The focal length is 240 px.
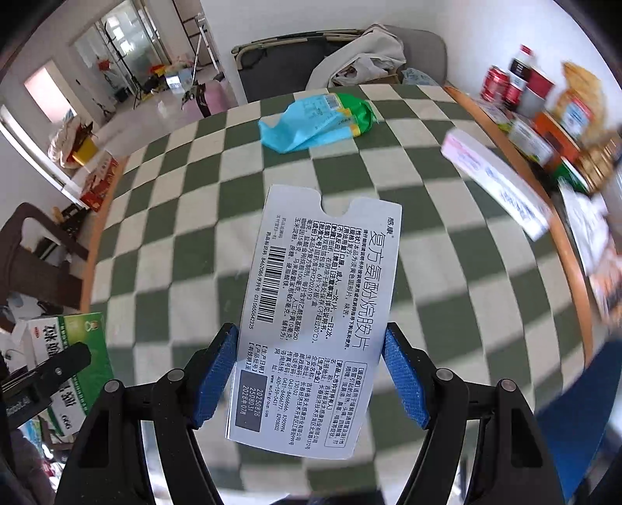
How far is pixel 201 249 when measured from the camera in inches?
11.83

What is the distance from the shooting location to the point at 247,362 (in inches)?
3.85

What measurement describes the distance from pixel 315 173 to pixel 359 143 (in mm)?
95

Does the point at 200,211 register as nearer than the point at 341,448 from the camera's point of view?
No

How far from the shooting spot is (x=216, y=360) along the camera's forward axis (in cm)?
7.6

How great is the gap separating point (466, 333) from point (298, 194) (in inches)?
9.52

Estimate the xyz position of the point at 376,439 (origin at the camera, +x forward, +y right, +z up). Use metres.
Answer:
(0.192, 0.070, -0.183)

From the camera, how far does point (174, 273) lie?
0.960ft

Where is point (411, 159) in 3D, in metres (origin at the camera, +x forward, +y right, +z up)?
(0.320, 0.157, 0.162)

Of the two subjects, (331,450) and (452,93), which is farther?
(452,93)

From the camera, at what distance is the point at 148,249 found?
315mm

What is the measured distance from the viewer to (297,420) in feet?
0.303

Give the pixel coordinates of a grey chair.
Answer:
(420, 51)

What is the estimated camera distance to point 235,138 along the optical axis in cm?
38.5

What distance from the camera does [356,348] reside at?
0.323 ft

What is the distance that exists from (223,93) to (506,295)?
1.478 metres

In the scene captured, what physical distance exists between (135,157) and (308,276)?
0.608 metres

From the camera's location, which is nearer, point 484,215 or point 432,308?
point 432,308
